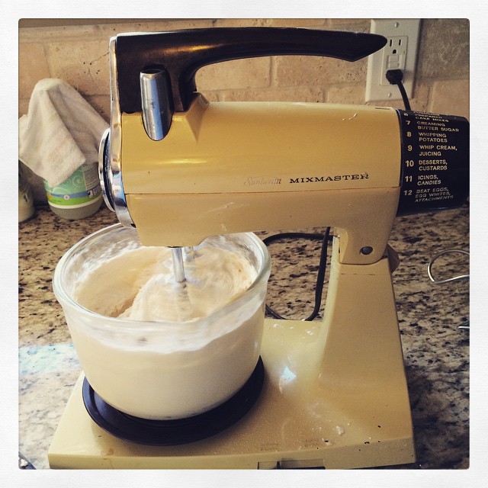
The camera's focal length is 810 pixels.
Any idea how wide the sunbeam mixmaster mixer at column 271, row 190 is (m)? 0.26 metres.
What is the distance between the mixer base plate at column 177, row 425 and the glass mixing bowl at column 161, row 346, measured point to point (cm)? 8 centimetres.
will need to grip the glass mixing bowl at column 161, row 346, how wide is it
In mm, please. 174 millimetres.
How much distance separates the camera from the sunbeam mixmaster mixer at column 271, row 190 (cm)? 63 centimetres.
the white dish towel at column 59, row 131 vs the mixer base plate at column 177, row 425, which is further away The white dish towel.
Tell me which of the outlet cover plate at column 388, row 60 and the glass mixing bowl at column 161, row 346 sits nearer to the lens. The glass mixing bowl.
